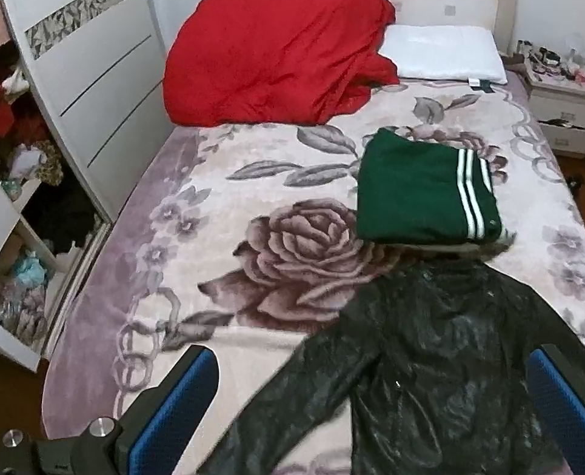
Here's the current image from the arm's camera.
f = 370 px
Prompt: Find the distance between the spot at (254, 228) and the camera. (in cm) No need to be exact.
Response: The distance from the camera to the spot at (254, 228) is 83 cm.

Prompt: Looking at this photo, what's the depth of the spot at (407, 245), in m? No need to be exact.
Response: From the viewpoint of this photo, the spot at (407, 245) is 0.68 m away.

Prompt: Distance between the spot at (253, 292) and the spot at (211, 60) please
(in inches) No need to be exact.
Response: The actual distance between the spot at (253, 292) and the spot at (211, 60) is close to 33 in.

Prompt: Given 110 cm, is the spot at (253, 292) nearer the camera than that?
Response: Yes.

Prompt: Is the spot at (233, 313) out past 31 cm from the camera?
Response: Yes.

